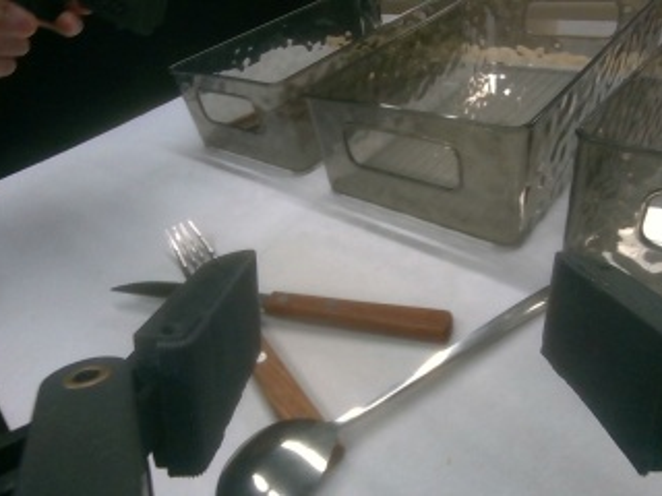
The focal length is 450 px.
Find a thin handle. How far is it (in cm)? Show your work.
Location: (286, 397)
Edge pixels: (265, 396), (292, 377)
Apparent size = sqrt((292 - 265)**2 + (396 - 377)**2) = 33 px
Actual size ~ 1.4 cm
Distance from the camera = focal length * actual size / apparent size = 450 * 1.4 / 33 = 19.1 cm
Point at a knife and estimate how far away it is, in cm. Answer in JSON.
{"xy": [414, 323], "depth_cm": 21.6}
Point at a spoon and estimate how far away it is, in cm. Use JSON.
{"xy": [280, 461], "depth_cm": 17.5}
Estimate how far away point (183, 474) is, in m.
0.069
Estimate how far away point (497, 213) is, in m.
0.244
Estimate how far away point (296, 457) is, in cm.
17.6
